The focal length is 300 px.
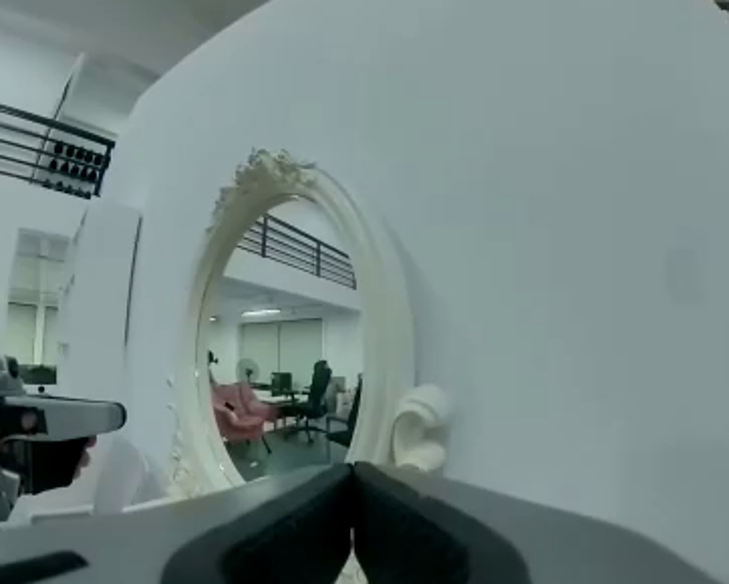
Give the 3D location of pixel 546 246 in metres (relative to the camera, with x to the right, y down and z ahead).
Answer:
(0.201, -0.053, 0.311)

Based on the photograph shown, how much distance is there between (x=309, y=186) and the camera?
1.535ft

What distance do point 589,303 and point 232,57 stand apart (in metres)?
1.38

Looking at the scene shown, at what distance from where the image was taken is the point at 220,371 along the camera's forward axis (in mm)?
617

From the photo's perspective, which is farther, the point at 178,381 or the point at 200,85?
the point at 200,85

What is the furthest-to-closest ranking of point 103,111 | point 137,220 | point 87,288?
1. point 103,111
2. point 137,220
3. point 87,288

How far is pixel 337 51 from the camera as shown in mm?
589

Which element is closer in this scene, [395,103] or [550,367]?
[550,367]

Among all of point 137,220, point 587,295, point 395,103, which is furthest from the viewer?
point 137,220

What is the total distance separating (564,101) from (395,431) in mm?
457

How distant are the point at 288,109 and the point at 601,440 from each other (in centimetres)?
80.1

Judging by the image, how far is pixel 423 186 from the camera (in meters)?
0.41

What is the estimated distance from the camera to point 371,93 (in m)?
0.50

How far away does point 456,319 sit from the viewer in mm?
352

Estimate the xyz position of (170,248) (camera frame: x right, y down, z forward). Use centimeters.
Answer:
(-65.3, -15.6, 92.2)

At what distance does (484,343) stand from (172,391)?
2.163ft

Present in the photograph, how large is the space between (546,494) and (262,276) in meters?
0.58

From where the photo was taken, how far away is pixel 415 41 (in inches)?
18.43

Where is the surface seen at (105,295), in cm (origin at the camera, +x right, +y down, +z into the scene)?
(-111.6, -0.7, 107.6)

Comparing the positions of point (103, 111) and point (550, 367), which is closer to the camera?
point (550, 367)

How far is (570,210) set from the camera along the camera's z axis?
30.2 cm

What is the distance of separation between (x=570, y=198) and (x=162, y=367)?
3.498ft

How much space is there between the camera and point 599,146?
291mm
